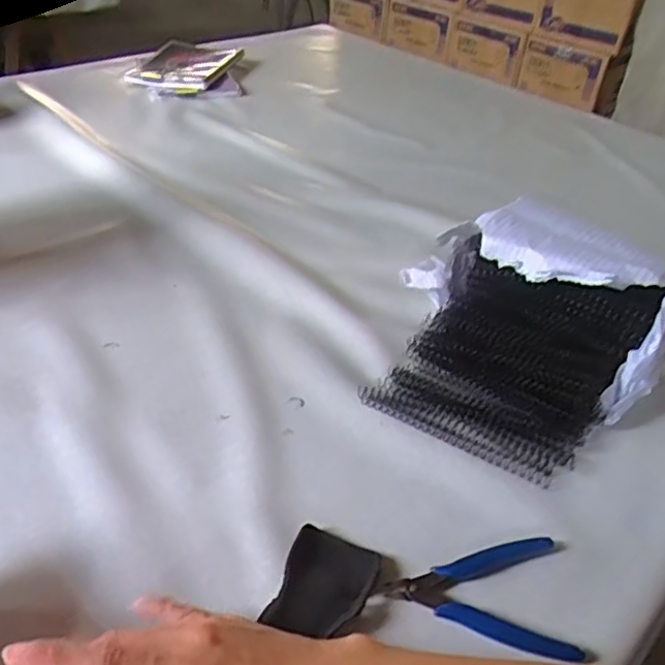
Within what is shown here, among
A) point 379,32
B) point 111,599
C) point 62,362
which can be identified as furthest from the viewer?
point 379,32

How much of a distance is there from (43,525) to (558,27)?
6.018 ft

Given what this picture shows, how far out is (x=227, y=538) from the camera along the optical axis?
17.40 inches

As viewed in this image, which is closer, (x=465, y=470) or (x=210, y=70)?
(x=465, y=470)

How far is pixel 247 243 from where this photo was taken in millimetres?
728

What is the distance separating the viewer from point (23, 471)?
0.477 metres

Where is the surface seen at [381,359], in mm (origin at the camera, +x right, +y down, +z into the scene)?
(46, 26, 588)

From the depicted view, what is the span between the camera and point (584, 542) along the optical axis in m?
0.463

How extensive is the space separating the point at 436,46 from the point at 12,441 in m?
1.879

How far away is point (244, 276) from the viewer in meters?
0.683

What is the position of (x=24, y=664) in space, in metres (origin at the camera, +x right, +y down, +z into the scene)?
(-0.136, 0.147, 0.275)

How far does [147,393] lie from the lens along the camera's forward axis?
0.548m

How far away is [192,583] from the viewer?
412 mm

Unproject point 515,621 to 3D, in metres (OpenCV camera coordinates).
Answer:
(0.121, 0.191, 0.411)

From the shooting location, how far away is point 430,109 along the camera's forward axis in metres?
1.048

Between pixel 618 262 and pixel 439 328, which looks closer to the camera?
pixel 618 262

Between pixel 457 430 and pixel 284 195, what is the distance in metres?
0.442

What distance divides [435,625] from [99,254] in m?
0.526

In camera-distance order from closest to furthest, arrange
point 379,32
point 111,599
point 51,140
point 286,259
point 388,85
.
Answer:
point 111,599 → point 286,259 → point 51,140 → point 388,85 → point 379,32

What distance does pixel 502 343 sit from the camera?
558 mm

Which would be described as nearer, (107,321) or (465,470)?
(465,470)

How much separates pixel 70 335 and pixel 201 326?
0.123 meters

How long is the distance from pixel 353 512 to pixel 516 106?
785 mm
